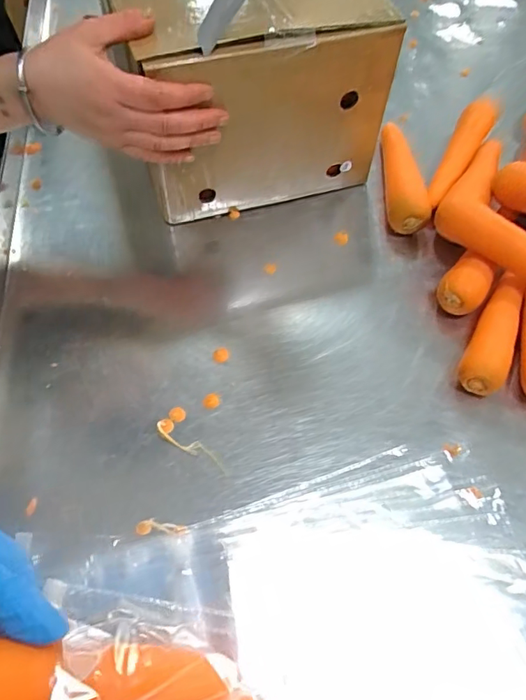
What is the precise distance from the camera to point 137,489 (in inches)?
15.30

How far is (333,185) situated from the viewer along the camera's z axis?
0.562 metres

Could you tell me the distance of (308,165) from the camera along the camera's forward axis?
52.4 cm

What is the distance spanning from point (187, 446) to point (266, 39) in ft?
1.100

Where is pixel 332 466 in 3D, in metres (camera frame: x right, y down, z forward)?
(0.055, 0.093, 0.404)

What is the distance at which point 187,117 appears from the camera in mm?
418

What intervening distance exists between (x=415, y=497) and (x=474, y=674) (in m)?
0.116

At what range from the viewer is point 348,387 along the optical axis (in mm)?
442

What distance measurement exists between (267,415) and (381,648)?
0.185 m

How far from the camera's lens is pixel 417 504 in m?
0.384

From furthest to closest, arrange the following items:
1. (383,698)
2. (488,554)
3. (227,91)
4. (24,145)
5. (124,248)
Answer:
(24,145)
(124,248)
(227,91)
(488,554)
(383,698)

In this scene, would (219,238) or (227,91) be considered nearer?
(227,91)

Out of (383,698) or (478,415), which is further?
(478,415)

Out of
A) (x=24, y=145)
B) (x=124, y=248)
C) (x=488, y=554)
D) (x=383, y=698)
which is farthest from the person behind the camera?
(x=24, y=145)

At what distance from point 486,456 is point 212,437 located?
224mm

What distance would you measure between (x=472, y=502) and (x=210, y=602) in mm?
209

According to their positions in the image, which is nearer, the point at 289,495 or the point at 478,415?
the point at 289,495

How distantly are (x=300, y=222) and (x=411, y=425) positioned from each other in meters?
0.253

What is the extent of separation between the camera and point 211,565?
0.351 meters

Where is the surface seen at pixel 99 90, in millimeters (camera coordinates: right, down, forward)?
(-127, -201, 391)

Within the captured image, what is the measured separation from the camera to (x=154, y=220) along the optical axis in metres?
0.532

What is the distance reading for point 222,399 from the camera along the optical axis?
1.408ft

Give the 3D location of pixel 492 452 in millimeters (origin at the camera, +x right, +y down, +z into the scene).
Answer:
(188, 84, 415)
